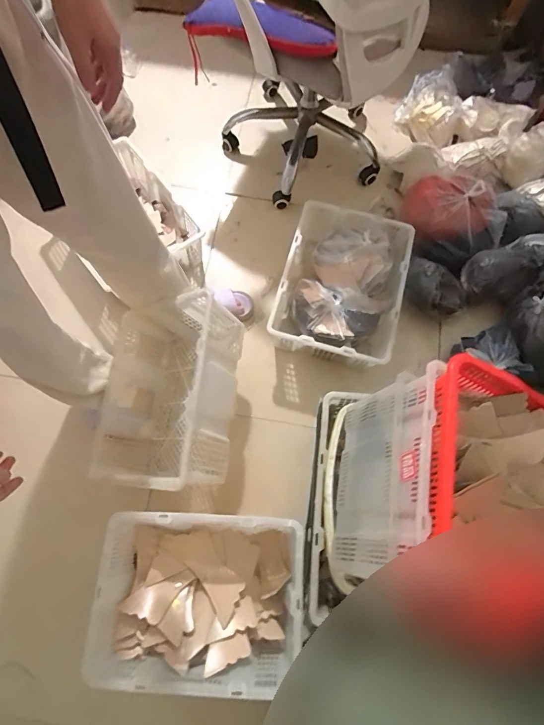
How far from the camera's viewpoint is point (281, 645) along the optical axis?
0.856 meters

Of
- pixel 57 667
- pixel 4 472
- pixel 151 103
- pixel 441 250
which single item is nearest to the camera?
pixel 4 472

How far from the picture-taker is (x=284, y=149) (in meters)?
1.504

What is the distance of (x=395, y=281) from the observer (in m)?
1.192

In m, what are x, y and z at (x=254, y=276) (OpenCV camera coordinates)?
(-0.058, -0.288, 1.330)

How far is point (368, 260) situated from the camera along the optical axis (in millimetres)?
1174

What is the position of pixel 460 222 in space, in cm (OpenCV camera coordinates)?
(59.6, -44.3, 124.9)

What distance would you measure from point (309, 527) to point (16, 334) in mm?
684

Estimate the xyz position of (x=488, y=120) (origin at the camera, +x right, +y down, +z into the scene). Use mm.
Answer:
(786, -882, 1438)

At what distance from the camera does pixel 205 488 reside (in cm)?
112.2

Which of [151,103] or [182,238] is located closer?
[182,238]

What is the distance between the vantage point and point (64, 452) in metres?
1.314

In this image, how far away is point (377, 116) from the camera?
1607 millimetres

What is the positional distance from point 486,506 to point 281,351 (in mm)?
738

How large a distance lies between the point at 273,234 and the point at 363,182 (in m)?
0.412

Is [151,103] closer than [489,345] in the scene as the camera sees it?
No

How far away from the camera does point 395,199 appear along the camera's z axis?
1.463 metres

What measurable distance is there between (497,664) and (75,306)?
4.574 feet

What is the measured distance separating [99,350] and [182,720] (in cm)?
97.4

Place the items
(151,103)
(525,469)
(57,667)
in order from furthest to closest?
(151,103)
(57,667)
(525,469)

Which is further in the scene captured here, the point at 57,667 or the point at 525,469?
the point at 57,667

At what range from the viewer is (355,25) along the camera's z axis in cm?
88.8

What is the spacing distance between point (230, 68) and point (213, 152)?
42.1cm
